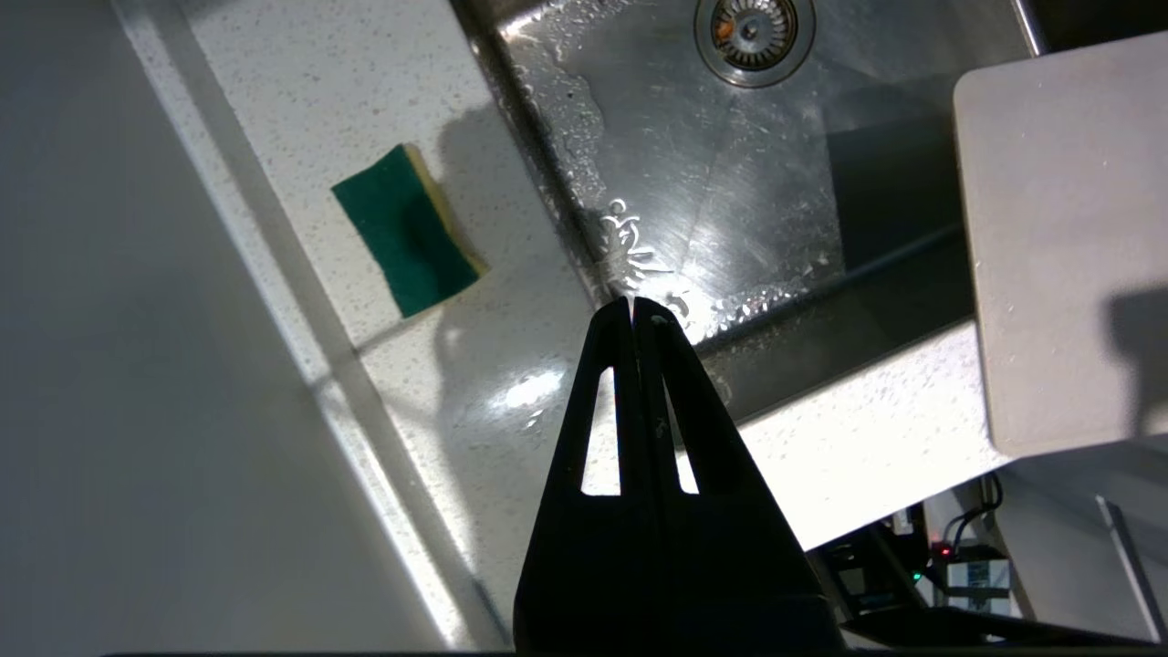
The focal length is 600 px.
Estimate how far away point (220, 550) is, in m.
0.291
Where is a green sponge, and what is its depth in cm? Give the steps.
Position in the image: (391, 197)
Opposite edges: (371, 166), (447, 297)
Span in pixels = √((447 - 371)² + (297 - 166)²) = 151 px
Actual span ≈ 9.7 cm
Distance from the camera = focal length × actual span / span in pixels = 600 × 9.7 / 151 = 38.5 cm
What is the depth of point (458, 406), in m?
0.395
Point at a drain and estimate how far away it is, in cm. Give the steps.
Position in the image: (752, 33)
Opposite edges: (697, 43), (810, 43)
Span in pixels = 810 - 697 = 113 px
Actual span ≈ 10.9 cm
Distance from the camera = focal length × actual span / span in pixels = 600 × 10.9 / 113 = 57.9 cm
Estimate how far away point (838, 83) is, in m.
0.576
